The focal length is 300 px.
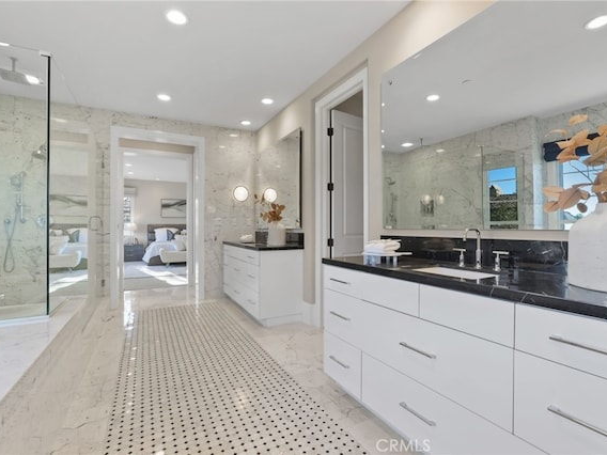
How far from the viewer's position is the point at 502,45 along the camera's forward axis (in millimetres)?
1557

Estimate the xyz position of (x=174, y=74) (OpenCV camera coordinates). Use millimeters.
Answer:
(-1307, -1563, 3148)

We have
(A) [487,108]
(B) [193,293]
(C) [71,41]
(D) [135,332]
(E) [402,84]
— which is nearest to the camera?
(A) [487,108]

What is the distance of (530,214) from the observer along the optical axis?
59.3 inches

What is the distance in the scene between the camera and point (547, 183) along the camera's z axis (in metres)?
1.43

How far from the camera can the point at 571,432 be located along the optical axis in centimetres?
84

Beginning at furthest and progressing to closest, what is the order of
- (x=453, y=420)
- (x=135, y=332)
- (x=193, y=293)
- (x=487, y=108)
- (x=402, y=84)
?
1. (x=193, y=293)
2. (x=135, y=332)
3. (x=402, y=84)
4. (x=487, y=108)
5. (x=453, y=420)

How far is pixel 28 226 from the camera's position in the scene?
2.79 metres

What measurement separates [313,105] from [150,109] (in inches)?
90.4

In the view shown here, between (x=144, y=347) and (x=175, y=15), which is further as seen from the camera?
(x=144, y=347)

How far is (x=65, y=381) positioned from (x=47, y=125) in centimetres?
215

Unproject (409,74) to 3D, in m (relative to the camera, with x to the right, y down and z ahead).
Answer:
(0.73, -1.06, 2.07)

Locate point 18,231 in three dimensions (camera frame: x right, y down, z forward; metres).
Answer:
(-2.57, 0.03, 2.84)

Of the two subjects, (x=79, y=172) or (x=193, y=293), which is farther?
(x=193, y=293)

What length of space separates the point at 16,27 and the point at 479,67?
11.0 ft

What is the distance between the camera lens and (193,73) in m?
3.12

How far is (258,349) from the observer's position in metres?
2.70

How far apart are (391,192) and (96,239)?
389 centimetres

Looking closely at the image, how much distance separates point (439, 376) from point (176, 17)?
2.82 m

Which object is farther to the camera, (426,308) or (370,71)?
(370,71)

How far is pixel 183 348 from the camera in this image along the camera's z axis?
2.74 m

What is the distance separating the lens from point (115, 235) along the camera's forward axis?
14.0 ft

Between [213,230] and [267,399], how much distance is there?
3.29 metres
